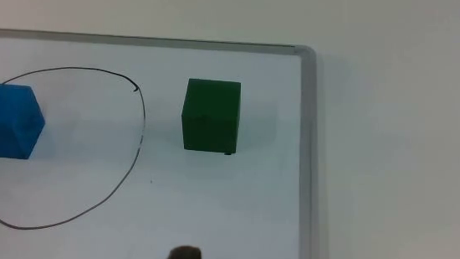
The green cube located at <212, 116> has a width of 51 mm.
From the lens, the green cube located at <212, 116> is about 449 mm away.
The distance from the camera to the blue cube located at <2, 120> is 445 mm.
